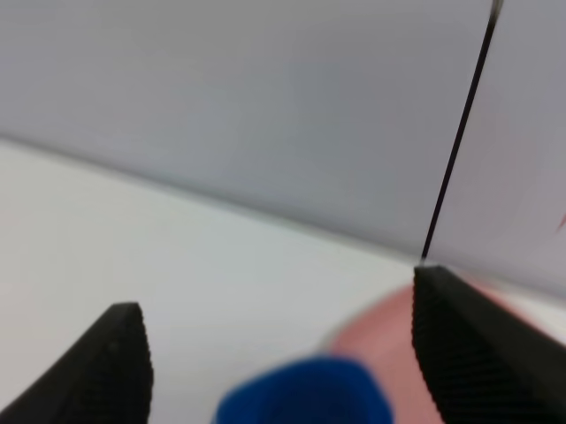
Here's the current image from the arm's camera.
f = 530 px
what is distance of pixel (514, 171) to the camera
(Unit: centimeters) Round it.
Roughly 38 centimeters from the viewpoint.
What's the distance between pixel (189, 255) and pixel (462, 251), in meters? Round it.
~0.22 meters
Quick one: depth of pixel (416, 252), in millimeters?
440 millimeters from the camera.
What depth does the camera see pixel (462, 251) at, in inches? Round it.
The camera is 17 inches from pixel (462, 251).
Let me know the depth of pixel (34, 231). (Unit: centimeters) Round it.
I'd say 45 centimeters.
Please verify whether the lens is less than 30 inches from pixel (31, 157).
Yes
